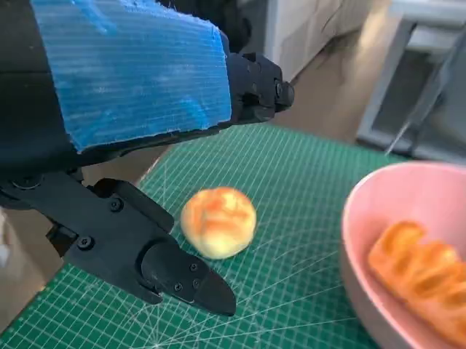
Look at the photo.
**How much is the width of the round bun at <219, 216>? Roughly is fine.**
8 centimetres

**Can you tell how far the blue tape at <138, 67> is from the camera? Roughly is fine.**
6 centimetres

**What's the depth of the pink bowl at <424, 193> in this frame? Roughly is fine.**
28 centimetres

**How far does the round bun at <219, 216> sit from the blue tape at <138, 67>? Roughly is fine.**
23 centimetres

